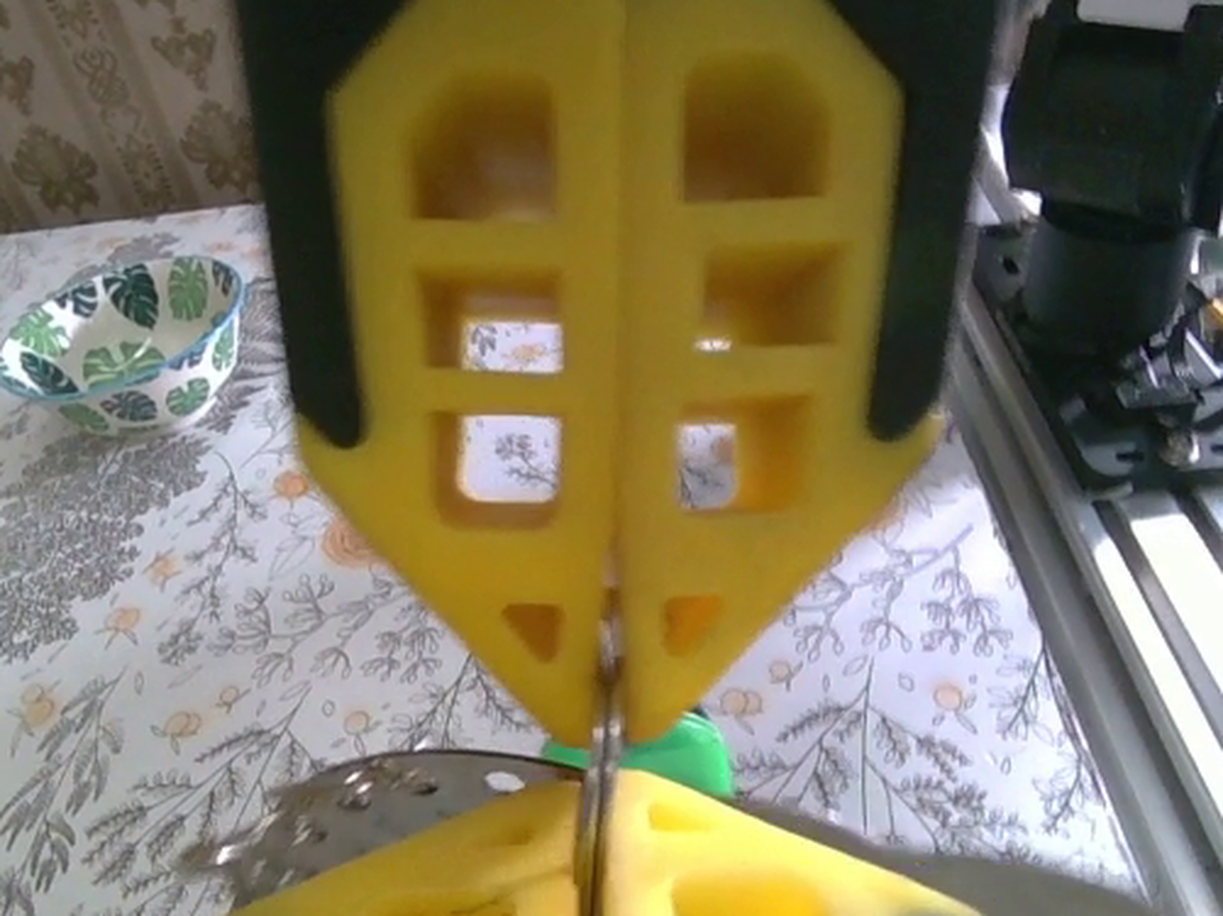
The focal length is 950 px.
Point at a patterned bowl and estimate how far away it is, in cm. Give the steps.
Pixel: (133, 350)
Edges: (1, 345), (235, 345)
Span in the image = 235 - 1 = 234 px
True span ≈ 11.9 cm
Distance = focal length · true span / span in the image = 950 · 11.9 / 234 = 48.3 cm
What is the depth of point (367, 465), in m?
0.073
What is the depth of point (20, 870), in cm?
31.2
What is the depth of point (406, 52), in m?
0.063
